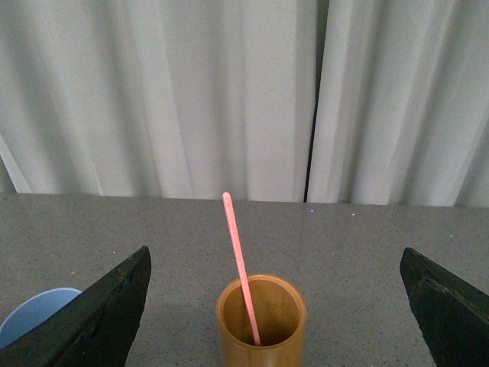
[request] L/R offset to the blue cup from the tips? Say it as you would aloud.
[reply] twenty-two centimetres to the left
[request] How far must you still advance to be level with the blue cup? Say it as you would aloud.
[reply] thirteen centimetres
[request] Along the gripper frame's vertical axis, how far is the blue cup from where the gripper points? Say it as you would aloud.
[reply] nineteen centimetres down
